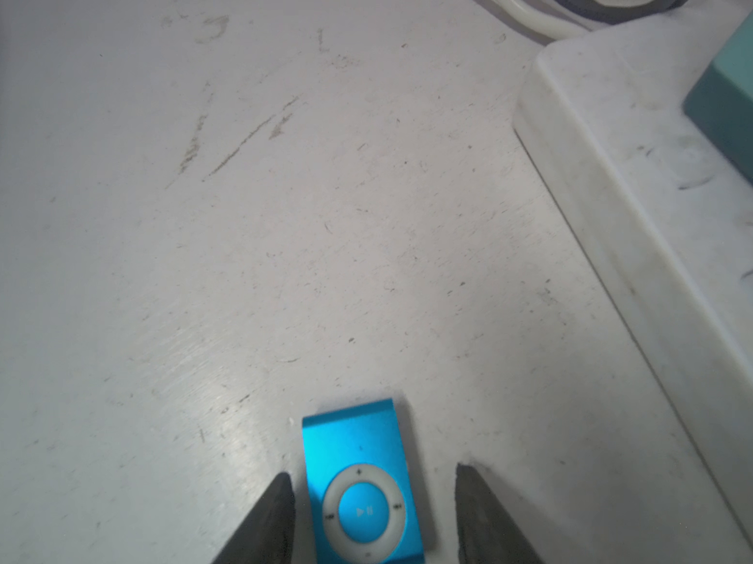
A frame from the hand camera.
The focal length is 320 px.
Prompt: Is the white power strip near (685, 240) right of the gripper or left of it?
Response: I'm going with right.

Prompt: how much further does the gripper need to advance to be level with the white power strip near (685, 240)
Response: About 0.024 m.

